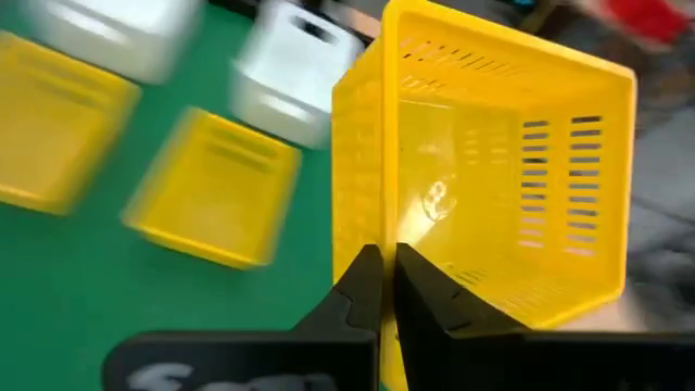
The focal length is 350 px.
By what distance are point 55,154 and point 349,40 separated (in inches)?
15.65

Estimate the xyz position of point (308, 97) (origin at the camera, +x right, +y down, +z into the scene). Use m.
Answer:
(-0.049, -0.122, 0.427)

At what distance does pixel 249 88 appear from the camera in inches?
16.48

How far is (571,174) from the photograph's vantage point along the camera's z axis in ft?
0.693

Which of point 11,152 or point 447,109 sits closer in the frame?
point 447,109

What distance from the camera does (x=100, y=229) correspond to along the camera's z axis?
0.334m

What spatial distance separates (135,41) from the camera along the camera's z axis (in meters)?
0.394

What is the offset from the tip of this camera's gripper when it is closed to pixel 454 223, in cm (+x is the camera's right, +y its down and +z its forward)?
(5.4, -0.3, 10.5)

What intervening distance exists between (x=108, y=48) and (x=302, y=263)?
13.11 inches

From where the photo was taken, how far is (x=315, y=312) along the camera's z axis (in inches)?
2.51

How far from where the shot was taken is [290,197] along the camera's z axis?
1.443 ft

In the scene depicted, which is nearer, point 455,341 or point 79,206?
point 455,341

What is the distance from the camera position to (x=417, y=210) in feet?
0.662

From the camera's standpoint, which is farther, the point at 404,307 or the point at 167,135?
the point at 167,135

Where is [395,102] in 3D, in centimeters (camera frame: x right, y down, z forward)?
(1.4, -2.8, 10.2)

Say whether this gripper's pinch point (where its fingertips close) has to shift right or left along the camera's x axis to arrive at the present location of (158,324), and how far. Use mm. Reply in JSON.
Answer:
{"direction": "left", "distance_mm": 183}

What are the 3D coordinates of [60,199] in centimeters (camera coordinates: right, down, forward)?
(-27.6, 0.2, 33.2)

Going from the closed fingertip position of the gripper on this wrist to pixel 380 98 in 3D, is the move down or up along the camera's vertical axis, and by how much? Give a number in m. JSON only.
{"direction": "up", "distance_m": 0.048}

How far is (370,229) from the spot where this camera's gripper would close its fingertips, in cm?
1.0

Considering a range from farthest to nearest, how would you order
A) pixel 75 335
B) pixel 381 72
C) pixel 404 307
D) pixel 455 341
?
pixel 75 335 → pixel 381 72 → pixel 404 307 → pixel 455 341

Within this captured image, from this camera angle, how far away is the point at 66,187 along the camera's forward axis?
13.35 inches

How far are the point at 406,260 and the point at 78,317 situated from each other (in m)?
0.328

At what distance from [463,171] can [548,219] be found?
0.208 ft

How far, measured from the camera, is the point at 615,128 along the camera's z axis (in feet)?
0.629

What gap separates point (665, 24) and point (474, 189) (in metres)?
2.901

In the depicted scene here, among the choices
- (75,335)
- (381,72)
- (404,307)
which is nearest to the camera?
(404,307)

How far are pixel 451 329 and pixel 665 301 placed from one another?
303.3 centimetres
